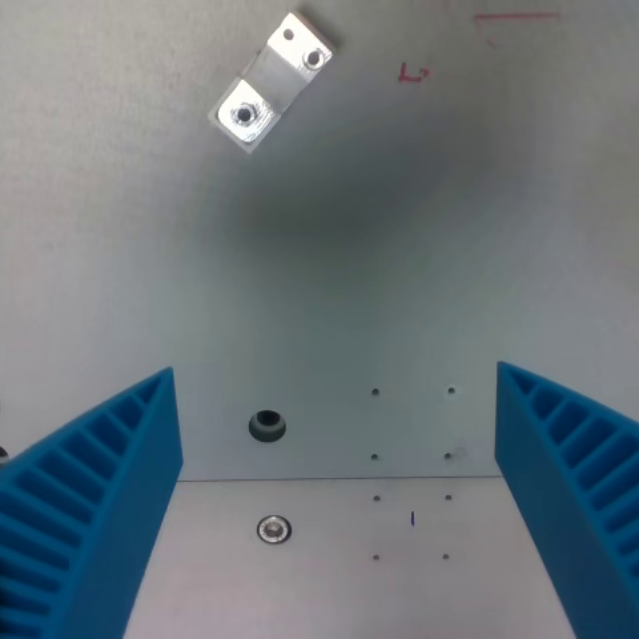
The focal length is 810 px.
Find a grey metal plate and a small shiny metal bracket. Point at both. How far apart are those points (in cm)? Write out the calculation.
Grey metal plate: pixel (418, 233), depth ≈ 35.6 cm
Small shiny metal bracket: pixel (293, 56), depth ≈ 31.9 cm
Offset across the image ≈ 8.4 cm
Depth offset = 35.6 - 31.9 = 3.7 cm
Distance = √(offset across the image² + depth offset²) = √(8.4² + 3.7²) = 9.2 cm
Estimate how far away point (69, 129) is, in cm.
33.5
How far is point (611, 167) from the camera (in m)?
0.345
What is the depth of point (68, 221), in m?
0.351
